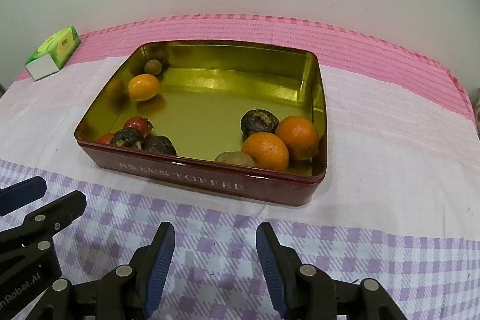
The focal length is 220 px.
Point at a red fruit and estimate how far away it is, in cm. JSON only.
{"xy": [140, 123], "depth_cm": 22.5}
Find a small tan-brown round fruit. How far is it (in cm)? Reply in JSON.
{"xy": [152, 67], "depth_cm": 28.6}
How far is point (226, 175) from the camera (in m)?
0.167
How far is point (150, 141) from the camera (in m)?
0.208
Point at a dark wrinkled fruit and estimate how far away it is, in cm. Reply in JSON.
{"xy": [255, 120], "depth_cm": 20.7}
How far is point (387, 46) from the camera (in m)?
0.302
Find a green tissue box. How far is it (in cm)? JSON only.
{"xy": [49, 58], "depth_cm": 34.7}
